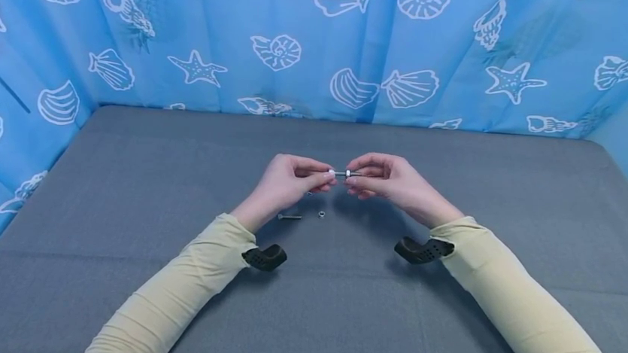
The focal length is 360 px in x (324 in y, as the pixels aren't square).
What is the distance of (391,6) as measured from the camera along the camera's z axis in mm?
483

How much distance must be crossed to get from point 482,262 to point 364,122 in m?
0.381

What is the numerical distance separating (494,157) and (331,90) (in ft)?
1.079

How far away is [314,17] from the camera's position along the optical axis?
53.6 cm

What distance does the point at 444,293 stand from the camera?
504mm

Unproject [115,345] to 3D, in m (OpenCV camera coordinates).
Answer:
(-0.199, 0.187, 0.366)

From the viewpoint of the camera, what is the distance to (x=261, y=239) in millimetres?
536

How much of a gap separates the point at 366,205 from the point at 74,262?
43.9 cm

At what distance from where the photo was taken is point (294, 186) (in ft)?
1.523

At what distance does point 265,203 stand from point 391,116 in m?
0.369

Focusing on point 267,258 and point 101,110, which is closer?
point 267,258

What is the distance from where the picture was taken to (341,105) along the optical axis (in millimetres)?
669

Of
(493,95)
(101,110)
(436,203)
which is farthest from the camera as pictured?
(101,110)

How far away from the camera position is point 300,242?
53.9 centimetres

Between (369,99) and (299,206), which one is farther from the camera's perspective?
(369,99)

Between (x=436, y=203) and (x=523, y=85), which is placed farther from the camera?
(x=523, y=85)

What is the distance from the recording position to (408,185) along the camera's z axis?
0.467m

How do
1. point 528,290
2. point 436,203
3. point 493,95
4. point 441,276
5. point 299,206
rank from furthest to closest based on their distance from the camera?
point 493,95, point 299,206, point 441,276, point 436,203, point 528,290

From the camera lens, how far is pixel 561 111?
0.657 metres

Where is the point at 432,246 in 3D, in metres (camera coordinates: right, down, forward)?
(0.143, 0.093, 0.456)

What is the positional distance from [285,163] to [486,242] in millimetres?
257

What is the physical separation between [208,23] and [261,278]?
43.4cm

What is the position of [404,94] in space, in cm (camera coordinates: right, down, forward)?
(16.1, -16.2, 63.3)
